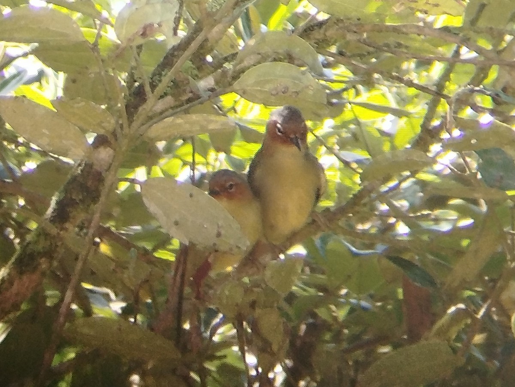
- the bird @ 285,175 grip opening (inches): 2.2
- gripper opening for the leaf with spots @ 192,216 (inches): 1.1
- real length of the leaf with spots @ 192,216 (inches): 2.5
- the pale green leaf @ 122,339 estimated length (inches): 2.6
